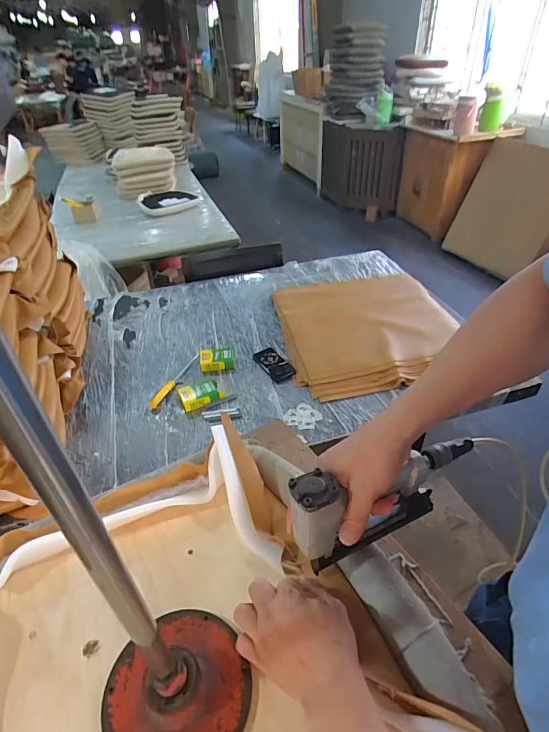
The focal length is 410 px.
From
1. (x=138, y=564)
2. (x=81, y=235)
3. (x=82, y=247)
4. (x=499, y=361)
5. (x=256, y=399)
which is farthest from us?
(x=81, y=235)

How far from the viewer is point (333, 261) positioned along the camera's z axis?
194.7 centimetres

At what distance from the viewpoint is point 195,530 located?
22.56 inches

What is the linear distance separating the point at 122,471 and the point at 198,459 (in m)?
0.544

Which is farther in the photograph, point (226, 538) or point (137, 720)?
point (226, 538)

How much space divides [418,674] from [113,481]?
830mm

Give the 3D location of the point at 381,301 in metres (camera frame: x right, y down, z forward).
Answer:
(0.417, -0.253, 1.616)

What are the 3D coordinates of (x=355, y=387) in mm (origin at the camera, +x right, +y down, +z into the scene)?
(250, 66, 1272)

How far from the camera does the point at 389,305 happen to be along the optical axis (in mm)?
1595

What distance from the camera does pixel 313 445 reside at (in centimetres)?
112.0

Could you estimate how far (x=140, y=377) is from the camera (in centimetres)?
136.8

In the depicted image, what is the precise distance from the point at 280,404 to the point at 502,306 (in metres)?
0.869

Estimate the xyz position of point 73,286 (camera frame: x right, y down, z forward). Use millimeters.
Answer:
(-729, -289, 1502)

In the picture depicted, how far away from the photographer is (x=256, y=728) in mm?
405

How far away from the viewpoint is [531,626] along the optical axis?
32.4 centimetres

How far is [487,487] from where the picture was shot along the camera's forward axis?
1.885 metres

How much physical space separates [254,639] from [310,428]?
75.4 centimetres

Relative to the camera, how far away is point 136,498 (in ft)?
1.918

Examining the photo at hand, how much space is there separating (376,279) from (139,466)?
4.027ft

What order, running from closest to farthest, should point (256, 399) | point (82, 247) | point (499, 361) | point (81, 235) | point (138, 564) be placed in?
point (499, 361)
point (138, 564)
point (256, 399)
point (82, 247)
point (81, 235)

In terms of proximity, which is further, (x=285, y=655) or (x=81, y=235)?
(x=81, y=235)

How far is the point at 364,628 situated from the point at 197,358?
3.451 feet
